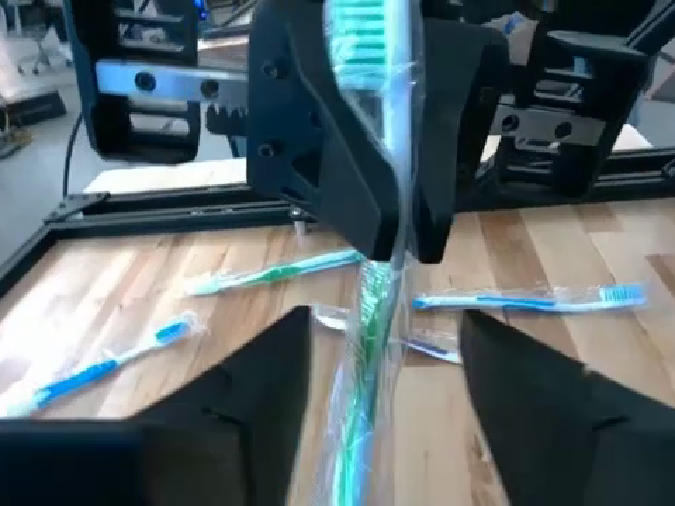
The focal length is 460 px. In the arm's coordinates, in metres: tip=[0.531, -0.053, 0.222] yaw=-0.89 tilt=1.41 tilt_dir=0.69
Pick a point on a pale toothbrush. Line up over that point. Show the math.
Pale toothbrush: at (620, 295)
Where the gripper would land: (389, 336)
Error right in the image ≈ 0.192 m
Error up in the image ≈ 0.211 m
Image right, in the arm's axes = (cos(yaw), sin(yaw)) = (cos(-0.89), sin(-0.89)) = (0.629, -0.777)
Image up, in the arm's axes = (-sin(yaw), cos(yaw)) = (0.777, 0.629)
Move = error right × image right + error up × image up = 0.192 × (0.629, -0.777) + 0.211 × (0.777, 0.629) = (0.285, -0.016) m
Goal = tip + move = (0.531, -0.053) + (0.285, -0.016) = (0.816, -0.069) m
Length of the move = √(0.285² + (-0.016)²) = 0.285 m
Already lined up (within 0.02 m)? 0.285 ≥ 0.02, so no
